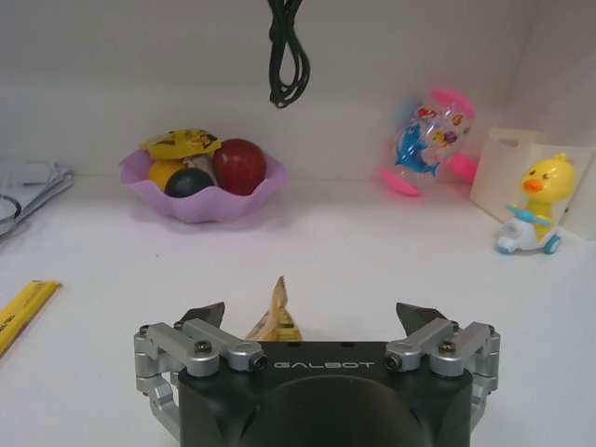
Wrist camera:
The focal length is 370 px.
the surface at (477, 88) or the surface at (576, 67) nearer camera = the surface at (576, 67)
direct distance the pink fish toy @ (428, 140)–the surface at (46, 154) = 0.573 metres
depth of the pink fish toy @ (428, 140) = 0.542 metres
the surface at (576, 67) → the surface at (453, 67) length = 0.163 metres
direct distance the surface at (238, 51)–the surface at (477, 88) = 0.396 metres
depth of the surface at (453, 67) = 0.582 metres
the surface at (204, 90) camera range = 0.537 metres
